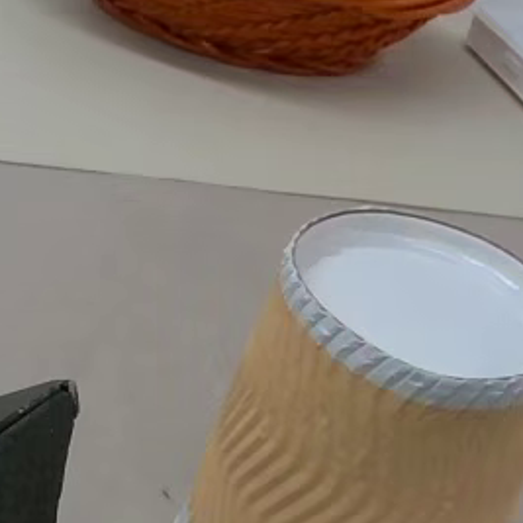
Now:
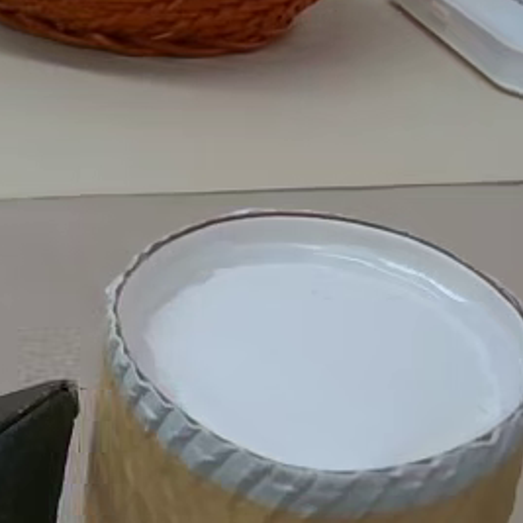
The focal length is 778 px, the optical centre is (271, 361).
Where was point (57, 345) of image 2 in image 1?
[165, 300]
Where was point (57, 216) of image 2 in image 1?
[166, 195]
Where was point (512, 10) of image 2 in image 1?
out of view
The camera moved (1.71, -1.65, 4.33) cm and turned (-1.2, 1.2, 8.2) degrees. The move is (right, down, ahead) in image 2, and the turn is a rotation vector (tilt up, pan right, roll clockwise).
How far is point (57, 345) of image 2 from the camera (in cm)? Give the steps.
In image 1: (165, 300)
Lens distortion: small
Corrected for the turn = (165, 300) rotated by (1.2, -1.2, -8.2) degrees = (139, 300)
Parallax in x = 139 − 57 = 82 px
Pixels from centre = 139 − 271 = -132 px
Depth = (focal length × move right − pixels from centre × move ahead) / parallax = (778 × 1.71 − (-132) × 4.33) / 82 = (1330.38 − (-571.56)) / 82 = 1901.94 / 82 = 23.2 cm
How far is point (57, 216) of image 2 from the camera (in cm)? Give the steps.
In image 1: (166, 195)
Lens distortion: small
Corrected for the turn = (166, 195) rotated by (1.2, -1.2, -8.2) degrees = (125, 195)
Parallax in x = 125 − 57 = 68 px
Pixels from centre = 125 − 271 = -146 px
Depth = (focal length × move right − pixels from centre × move ahead) / parallax = (778 × 1.71 − (-146) × 4.33) / 68 = (1330.38 − (-632.18)) / 68 = 1962.56 / 68 = 28.9 cm
